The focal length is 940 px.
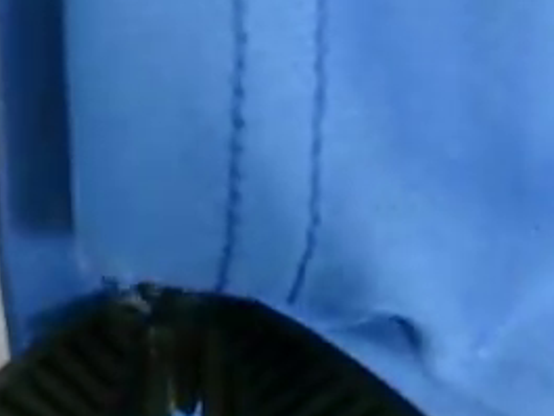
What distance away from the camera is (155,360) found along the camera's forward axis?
11.5 cm

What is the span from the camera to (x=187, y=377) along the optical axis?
11.9 centimetres

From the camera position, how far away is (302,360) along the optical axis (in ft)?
0.356

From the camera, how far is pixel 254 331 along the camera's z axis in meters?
0.115

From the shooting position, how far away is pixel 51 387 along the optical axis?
10.2 centimetres

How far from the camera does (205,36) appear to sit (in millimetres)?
100

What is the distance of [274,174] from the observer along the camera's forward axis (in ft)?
0.354

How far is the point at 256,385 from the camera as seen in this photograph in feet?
0.344
